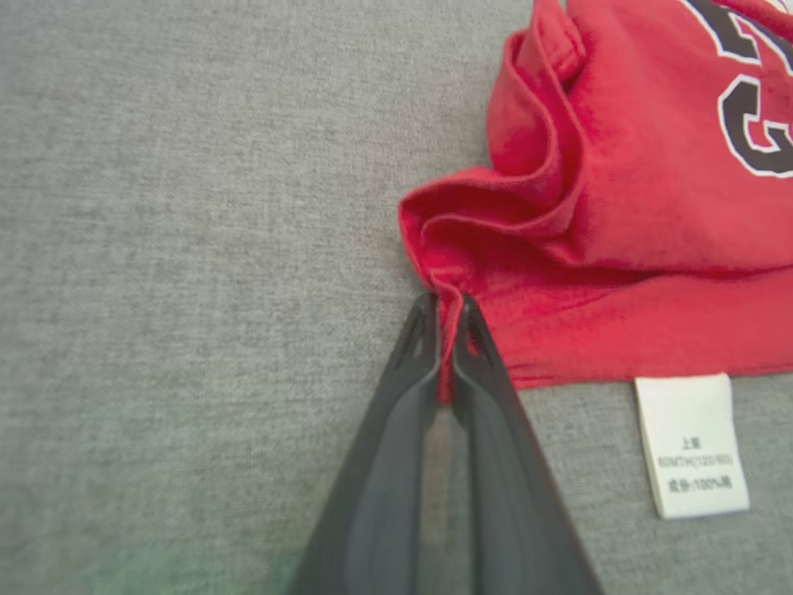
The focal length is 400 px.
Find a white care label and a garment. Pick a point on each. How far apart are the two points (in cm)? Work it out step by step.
White care label: at (684, 403), depth: about 9.9 cm
Garment: at (702, 228), depth: about 11.1 cm
Difference in the image plane: about 4.7 cm
Depth difference = 11.1 - 9.9 = 1.2 cm
Straight-line distance = sqrt(difference in the image plane^2 + depth difference^2) = sqrt(4.7^2 + 1.2^2) = 4.9 cm
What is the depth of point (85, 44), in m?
0.111
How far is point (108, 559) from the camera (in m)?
0.063
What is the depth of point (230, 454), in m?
0.074
